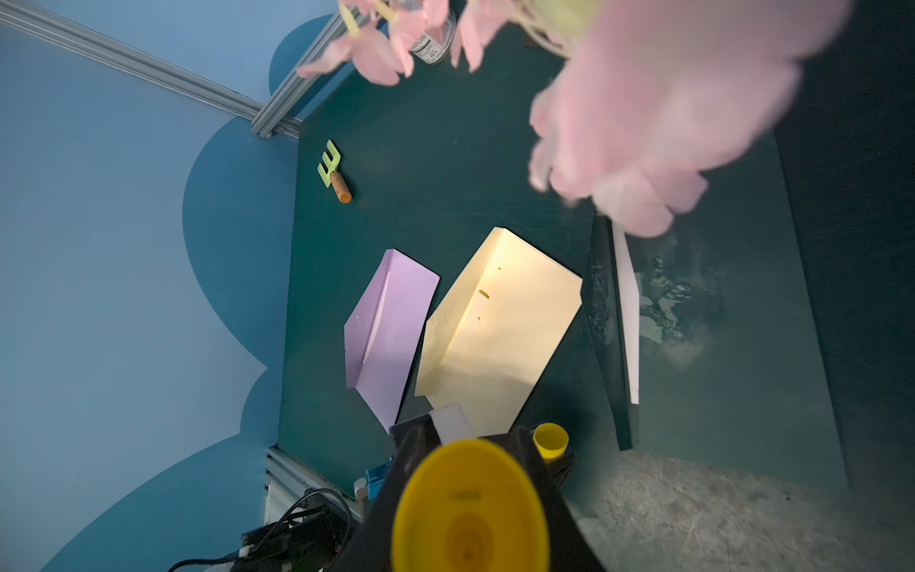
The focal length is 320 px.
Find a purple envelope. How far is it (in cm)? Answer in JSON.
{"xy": [382, 328], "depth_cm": 48.4}
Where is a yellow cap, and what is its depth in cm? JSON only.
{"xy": [551, 437], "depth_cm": 25.4}
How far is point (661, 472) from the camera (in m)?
0.237
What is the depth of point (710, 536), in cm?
21.6
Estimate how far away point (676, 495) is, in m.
0.230
